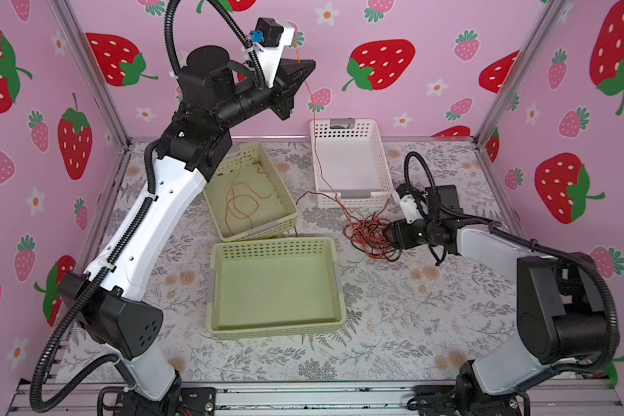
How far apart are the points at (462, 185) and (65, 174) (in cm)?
110.2
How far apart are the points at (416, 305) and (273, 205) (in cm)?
44.7
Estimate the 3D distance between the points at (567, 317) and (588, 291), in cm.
4.4
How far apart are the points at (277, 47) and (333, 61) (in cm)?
57.2
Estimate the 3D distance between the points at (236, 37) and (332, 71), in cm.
62.2
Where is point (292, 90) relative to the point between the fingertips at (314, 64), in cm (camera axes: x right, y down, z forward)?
-3.8, 5.8, -6.6
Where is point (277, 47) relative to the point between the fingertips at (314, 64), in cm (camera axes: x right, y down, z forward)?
-6.1, 0.4, -9.4
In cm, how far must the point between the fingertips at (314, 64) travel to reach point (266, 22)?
14.1
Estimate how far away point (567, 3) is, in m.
0.90
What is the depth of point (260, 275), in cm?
93.8
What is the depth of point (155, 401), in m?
0.63
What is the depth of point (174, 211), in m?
0.49
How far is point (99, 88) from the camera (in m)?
1.07
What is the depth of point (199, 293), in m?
0.91
